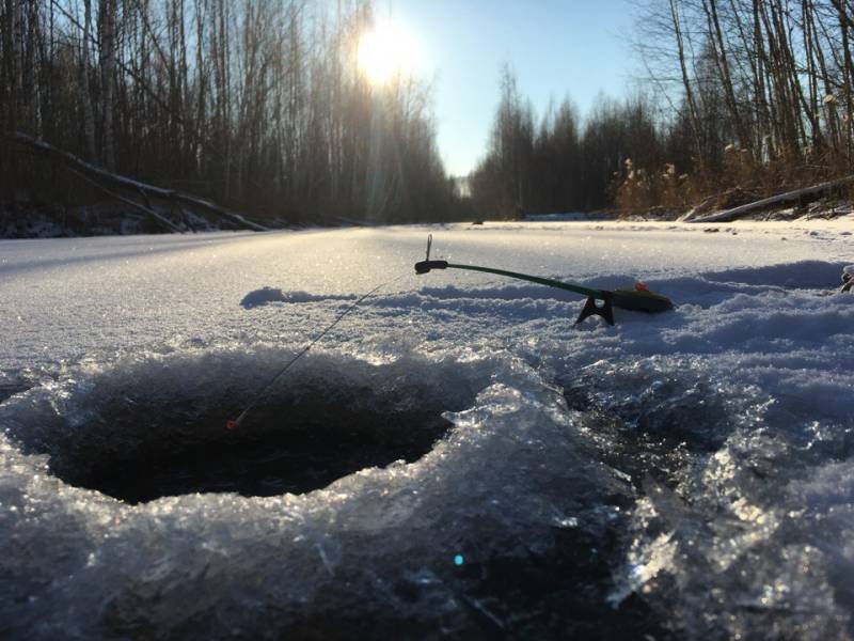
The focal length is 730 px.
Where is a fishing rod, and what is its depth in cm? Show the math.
Location: (590, 307)
Edges: (415, 264), (671, 309)
Size in pixels = √((671 − 415)² + (309 − 264)²) = 260 px
True size ≈ 25.0 cm
Depth = focal length × true size ÷ size in pixels = 730 × 25.0 ÷ 260 = 70.2 cm
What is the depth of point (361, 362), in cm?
60.7
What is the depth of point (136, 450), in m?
0.530
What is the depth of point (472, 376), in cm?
55.9
